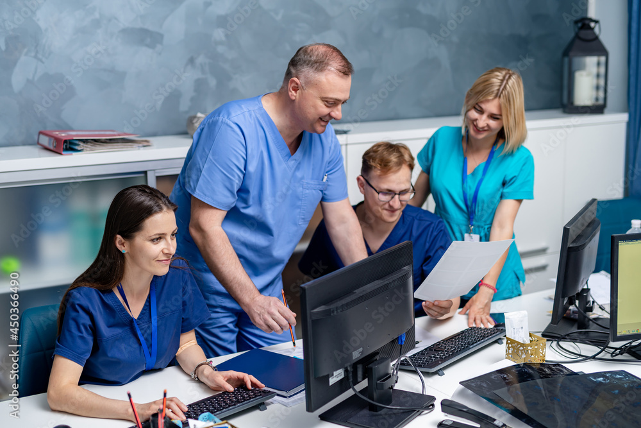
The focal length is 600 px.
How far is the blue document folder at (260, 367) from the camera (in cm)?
162.5
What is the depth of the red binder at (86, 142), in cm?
224.0
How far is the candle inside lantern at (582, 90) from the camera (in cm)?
336.3
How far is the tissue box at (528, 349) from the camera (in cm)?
162.6
